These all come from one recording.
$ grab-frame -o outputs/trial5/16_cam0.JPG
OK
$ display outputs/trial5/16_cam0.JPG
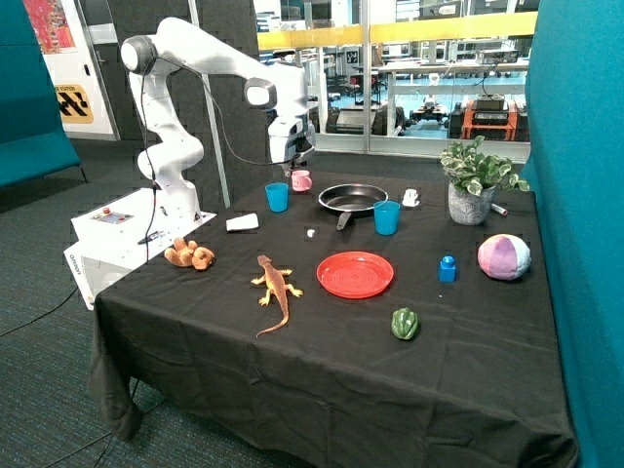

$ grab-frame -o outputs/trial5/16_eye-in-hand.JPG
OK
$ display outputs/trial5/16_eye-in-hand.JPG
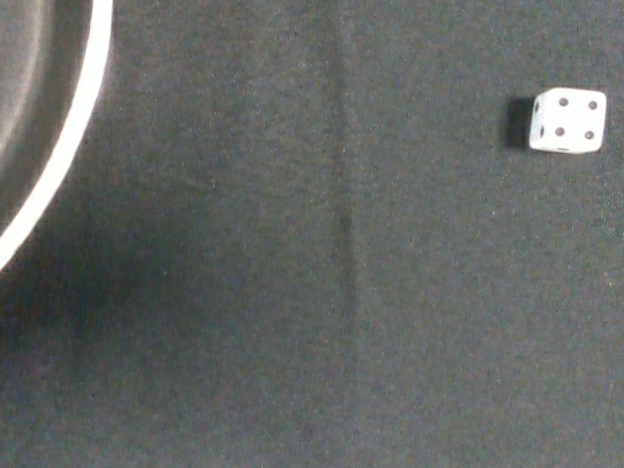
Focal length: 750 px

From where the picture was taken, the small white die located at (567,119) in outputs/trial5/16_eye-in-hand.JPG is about 22.2 centimeters away.
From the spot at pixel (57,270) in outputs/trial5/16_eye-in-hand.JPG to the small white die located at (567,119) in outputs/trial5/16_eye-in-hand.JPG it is 15.9 centimeters.
